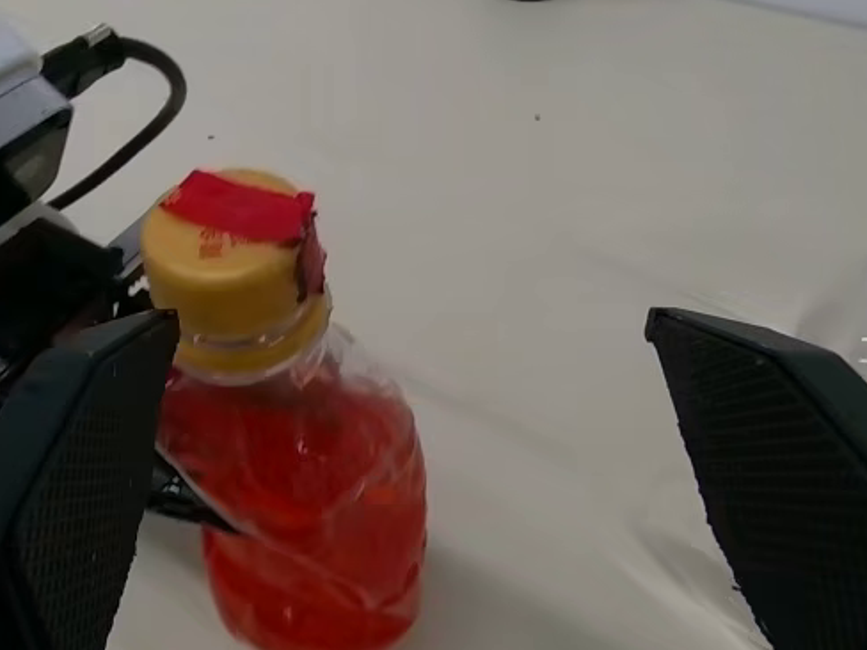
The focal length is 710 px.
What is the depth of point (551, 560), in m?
0.260
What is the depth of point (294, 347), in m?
0.130
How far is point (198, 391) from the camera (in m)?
0.139
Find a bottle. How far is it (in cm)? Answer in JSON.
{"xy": [288, 430], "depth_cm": 14.3}
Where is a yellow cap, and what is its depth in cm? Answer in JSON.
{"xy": [230, 285], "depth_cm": 11.6}
